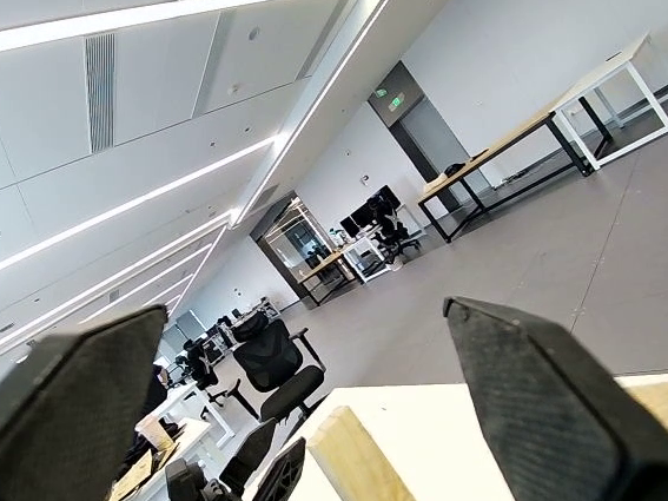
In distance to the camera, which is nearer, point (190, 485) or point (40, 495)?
point (40, 495)

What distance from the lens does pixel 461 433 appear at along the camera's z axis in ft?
1.625

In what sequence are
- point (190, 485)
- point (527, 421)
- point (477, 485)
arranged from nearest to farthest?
point (527, 421) < point (190, 485) < point (477, 485)

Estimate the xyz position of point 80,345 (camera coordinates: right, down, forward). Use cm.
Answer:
(-4.5, 1.7, 6.1)

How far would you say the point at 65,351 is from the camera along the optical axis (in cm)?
5.9

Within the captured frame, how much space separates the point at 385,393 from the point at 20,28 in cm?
203.1

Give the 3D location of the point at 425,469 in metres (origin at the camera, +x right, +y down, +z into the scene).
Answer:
(0.125, 0.298, 0.475)

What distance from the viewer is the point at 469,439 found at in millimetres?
475

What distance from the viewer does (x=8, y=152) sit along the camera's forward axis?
76.19 inches

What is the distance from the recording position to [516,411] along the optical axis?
0.069 meters

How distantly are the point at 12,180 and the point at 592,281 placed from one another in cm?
323.2

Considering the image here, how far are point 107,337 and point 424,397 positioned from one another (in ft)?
2.099

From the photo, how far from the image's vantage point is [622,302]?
1537 millimetres

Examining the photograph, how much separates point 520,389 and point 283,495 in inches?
11.51

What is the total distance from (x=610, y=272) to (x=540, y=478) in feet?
6.922

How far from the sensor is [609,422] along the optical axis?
5.0 cm

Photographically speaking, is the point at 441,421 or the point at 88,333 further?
the point at 441,421

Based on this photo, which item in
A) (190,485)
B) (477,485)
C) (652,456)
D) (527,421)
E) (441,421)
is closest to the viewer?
(652,456)

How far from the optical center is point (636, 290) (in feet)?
5.072

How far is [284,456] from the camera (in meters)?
0.298

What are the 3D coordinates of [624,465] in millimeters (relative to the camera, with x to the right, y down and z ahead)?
(38, 28, 46)

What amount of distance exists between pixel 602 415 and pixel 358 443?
0.200 meters

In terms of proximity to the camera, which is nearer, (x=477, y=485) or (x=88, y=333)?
(x=88, y=333)
